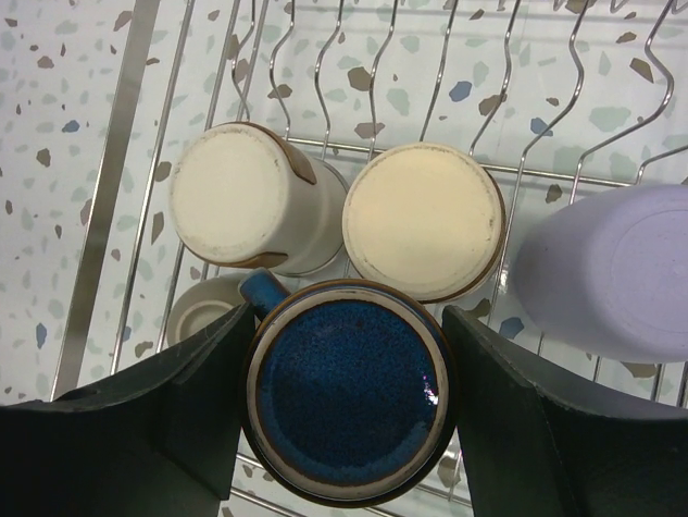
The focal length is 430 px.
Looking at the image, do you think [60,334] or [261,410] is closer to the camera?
[261,410]

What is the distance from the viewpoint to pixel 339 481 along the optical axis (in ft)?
0.35

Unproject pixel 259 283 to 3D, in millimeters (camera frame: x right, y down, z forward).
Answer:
(-30, 9, 151)

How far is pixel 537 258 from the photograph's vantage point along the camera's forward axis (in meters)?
0.18

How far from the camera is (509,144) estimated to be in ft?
0.89

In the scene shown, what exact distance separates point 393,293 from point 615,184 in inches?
8.16

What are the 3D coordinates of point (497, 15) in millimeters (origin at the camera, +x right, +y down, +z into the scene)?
(101, -160, 279)

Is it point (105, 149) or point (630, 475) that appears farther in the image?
point (105, 149)

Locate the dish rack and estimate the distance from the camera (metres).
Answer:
[105,214], 0.230 metres

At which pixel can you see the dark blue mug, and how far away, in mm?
(345, 394), 110 mm

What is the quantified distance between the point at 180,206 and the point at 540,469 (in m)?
0.18

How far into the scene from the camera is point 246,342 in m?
0.13

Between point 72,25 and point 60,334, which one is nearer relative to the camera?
point 60,334

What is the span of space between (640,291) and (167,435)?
134 millimetres

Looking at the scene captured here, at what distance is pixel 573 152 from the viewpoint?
0.848 feet

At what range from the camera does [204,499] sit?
97 millimetres

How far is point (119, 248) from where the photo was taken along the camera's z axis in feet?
1.17

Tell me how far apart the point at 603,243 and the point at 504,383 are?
76mm

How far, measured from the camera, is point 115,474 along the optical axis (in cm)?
6.4
